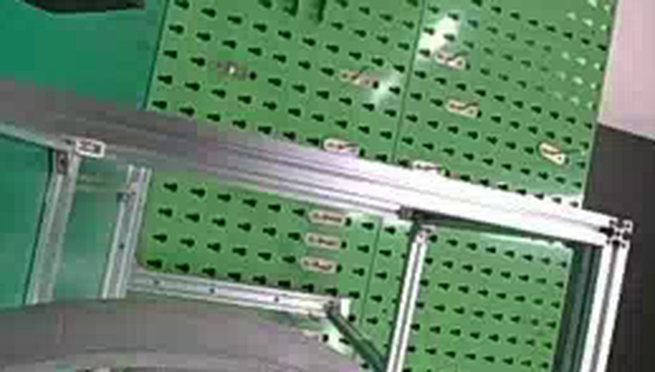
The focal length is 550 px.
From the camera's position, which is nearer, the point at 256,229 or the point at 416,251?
the point at 416,251

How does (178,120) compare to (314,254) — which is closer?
(178,120)

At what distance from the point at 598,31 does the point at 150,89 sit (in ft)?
3.42

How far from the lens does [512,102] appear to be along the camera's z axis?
124.6 centimetres

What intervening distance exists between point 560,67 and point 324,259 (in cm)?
72.9

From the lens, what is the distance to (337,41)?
1.18 metres

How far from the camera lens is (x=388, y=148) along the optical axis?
119.0cm

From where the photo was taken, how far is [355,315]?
1.17 m

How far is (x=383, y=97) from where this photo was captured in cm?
119.2

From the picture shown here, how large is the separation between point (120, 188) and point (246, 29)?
401mm

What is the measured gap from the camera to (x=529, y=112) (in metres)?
1.26

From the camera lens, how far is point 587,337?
341 millimetres

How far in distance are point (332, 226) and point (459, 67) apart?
0.46 m

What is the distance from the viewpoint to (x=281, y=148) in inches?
12.07

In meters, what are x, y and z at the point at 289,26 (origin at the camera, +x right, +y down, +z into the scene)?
(-0.072, -0.325, 1.161)

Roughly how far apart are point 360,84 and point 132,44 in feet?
1.50

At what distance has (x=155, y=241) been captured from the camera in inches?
43.25

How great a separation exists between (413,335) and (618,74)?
919mm

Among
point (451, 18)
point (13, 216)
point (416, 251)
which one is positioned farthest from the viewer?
point (451, 18)

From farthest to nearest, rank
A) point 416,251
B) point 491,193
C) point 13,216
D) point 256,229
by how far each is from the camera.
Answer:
point 256,229
point 416,251
point 13,216
point 491,193

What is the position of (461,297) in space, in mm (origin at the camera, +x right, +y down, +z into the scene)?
(308, 255, 1210)

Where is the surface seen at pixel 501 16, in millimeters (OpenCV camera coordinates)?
(408, -396, 1248)
